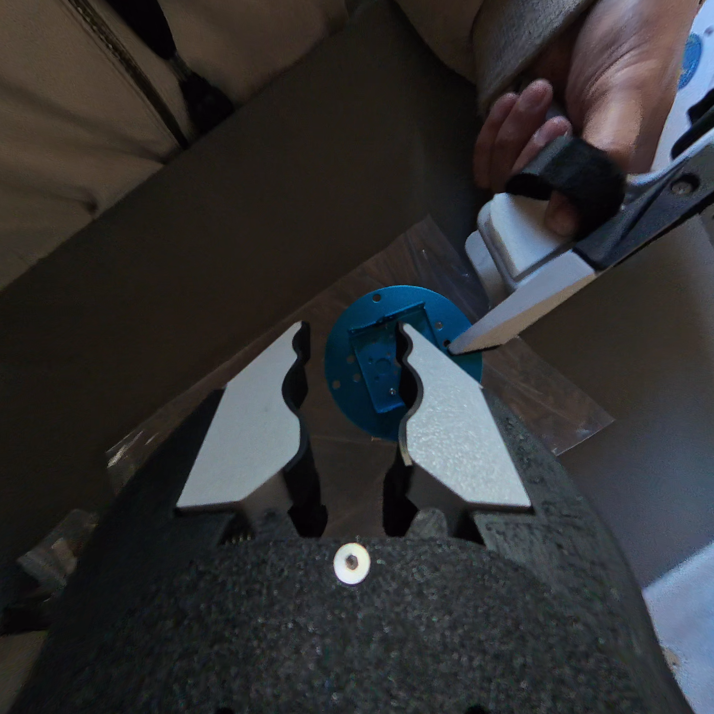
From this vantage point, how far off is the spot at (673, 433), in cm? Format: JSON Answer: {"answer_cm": 19.7}
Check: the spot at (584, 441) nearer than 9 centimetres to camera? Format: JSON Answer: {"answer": false}
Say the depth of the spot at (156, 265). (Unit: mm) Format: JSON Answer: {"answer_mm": 226}
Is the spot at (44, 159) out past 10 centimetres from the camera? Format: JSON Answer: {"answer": true}
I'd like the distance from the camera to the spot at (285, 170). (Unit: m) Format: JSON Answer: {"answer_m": 0.222}
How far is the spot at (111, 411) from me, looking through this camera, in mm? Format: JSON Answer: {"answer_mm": 223}
